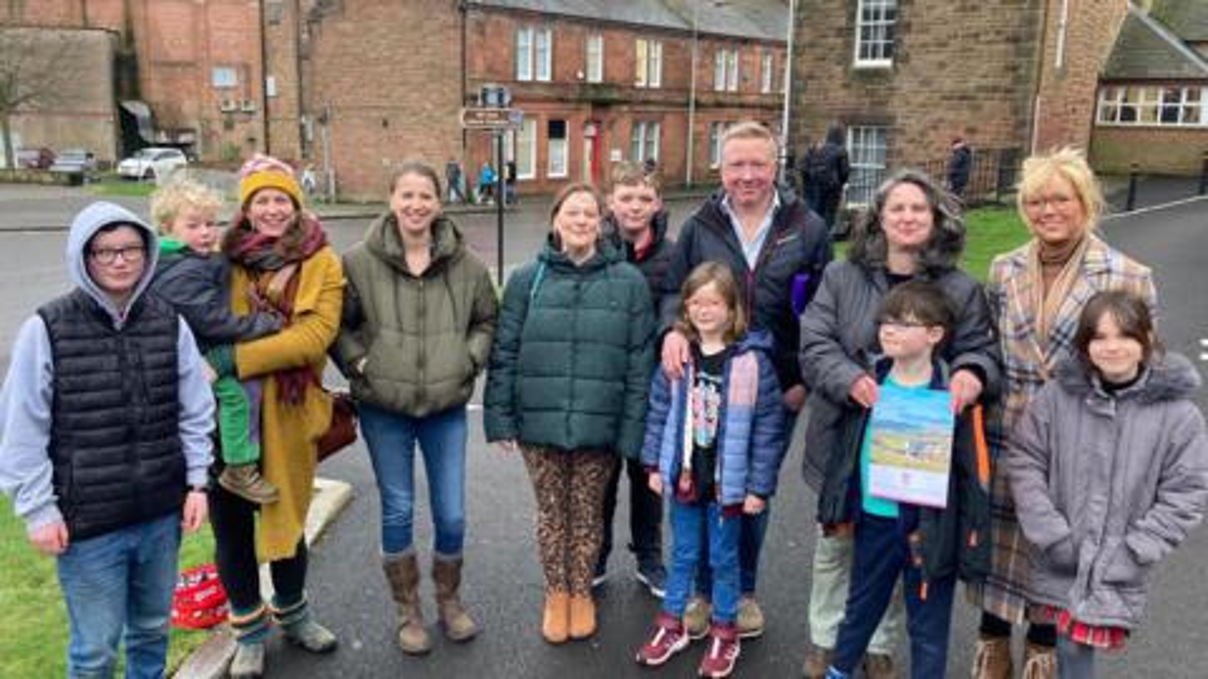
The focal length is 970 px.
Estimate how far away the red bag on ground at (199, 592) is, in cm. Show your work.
Edge pixels: (201, 564), (201, 630)
Actual size ≈ 30.1 cm
Size in pixels = 630 − 564 = 66 px
Depth = focal length × actual size ÷ size in pixels = 970 × 30.1 ÷ 66 = 442.4 cm
